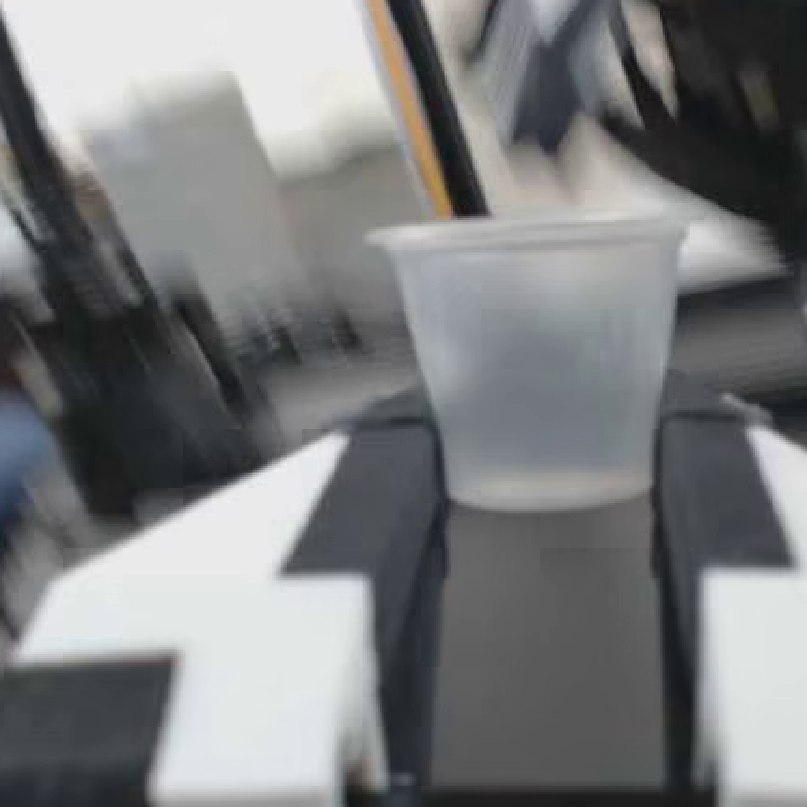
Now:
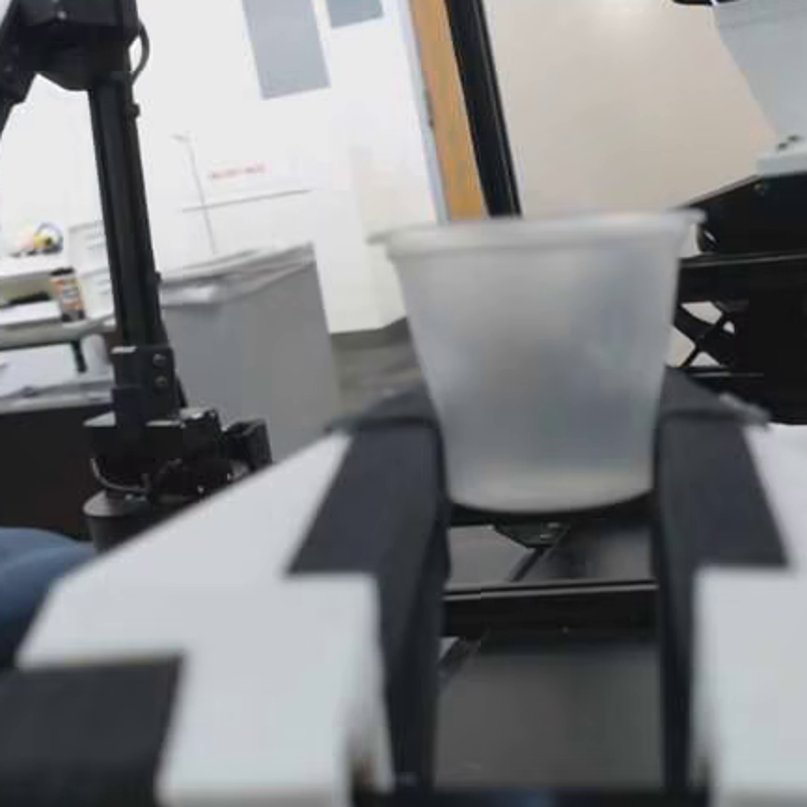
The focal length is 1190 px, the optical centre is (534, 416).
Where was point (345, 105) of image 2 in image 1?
out of view
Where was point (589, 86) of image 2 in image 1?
out of view
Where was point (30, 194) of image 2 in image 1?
out of view
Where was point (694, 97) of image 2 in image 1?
out of view
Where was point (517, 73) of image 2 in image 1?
out of view
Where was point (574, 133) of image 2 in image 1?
out of view
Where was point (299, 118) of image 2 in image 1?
out of view
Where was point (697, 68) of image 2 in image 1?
out of view
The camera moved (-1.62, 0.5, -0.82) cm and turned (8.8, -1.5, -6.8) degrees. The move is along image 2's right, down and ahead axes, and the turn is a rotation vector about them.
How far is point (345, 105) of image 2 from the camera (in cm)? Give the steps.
Same point in image 1: out of view, so can't triangulate
Depth ≈ 480.5 cm
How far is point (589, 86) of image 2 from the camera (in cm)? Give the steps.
Same point in image 1: out of view, so can't triangulate
Depth ≈ 317.7 cm
